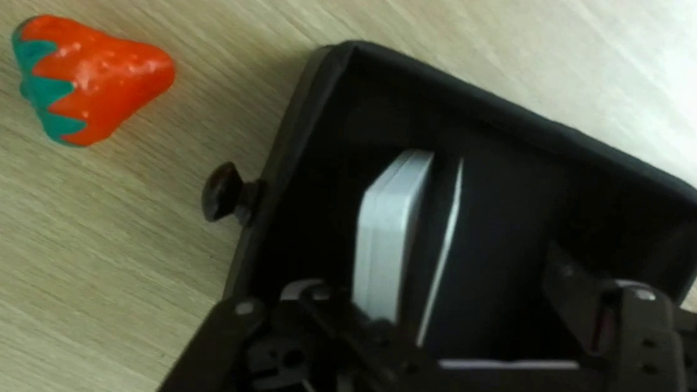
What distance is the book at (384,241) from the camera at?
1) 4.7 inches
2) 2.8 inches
1
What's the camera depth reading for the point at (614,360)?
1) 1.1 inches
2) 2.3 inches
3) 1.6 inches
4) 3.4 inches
4
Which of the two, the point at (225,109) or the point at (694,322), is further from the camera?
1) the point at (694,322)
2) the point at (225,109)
2
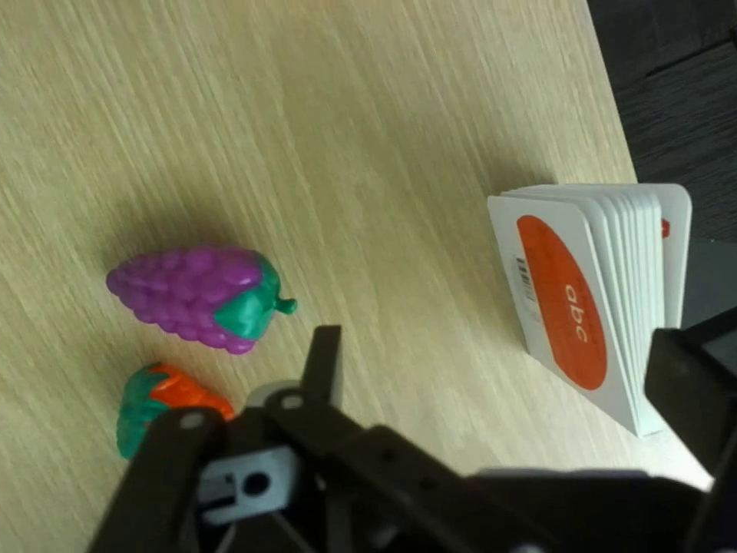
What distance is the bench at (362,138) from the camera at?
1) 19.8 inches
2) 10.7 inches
2
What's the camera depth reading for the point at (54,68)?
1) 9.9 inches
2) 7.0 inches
1
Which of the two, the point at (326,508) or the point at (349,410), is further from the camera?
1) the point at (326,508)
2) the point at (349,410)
2
